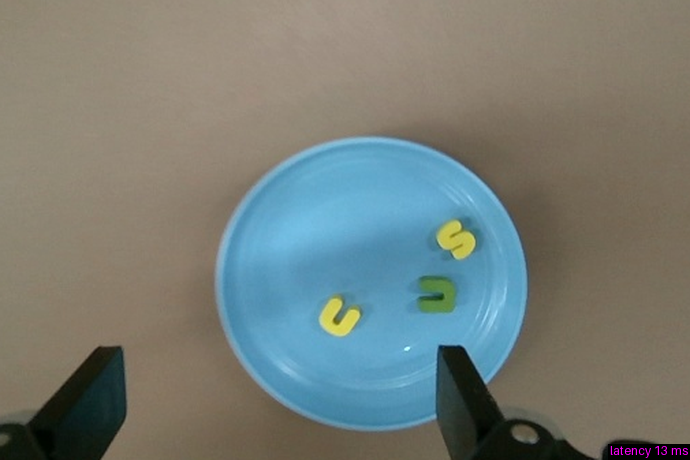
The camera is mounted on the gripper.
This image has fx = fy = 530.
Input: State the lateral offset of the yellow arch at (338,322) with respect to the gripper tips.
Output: Right: 25 millimeters
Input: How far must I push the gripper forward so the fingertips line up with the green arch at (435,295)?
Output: 188 millimeters
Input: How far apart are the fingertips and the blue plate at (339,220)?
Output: 192 millimeters
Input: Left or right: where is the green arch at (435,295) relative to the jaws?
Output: Right
